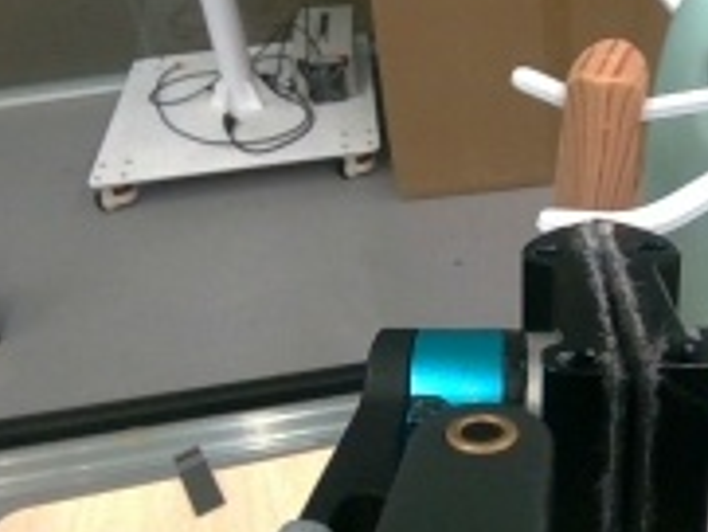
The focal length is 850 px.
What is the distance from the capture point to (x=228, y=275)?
70.97 inches

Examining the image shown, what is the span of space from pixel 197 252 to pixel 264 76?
24.55 inches

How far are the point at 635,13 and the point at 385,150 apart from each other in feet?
2.217

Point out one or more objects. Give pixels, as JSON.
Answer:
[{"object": "wooden handle", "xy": [604, 119]}]

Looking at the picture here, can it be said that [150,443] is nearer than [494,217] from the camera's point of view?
Yes

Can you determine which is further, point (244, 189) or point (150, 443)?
point (244, 189)

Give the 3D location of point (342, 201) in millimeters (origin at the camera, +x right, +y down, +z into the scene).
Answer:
(-19, -146, 1954)

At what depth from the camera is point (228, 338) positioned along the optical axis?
1.655m

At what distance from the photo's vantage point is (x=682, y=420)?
0.262 feet

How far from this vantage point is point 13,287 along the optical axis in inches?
74.15

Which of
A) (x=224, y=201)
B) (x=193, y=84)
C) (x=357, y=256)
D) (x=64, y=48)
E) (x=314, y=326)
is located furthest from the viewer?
(x=64, y=48)

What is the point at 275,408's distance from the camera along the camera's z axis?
1509 mm

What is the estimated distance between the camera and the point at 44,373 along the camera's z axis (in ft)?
5.456

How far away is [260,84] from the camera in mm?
2214

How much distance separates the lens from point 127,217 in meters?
2.028

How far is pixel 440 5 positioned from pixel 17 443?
109.7 centimetres

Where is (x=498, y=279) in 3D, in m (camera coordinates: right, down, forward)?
(0.290, 0.027, 1.671)

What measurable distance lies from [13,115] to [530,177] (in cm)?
145.0
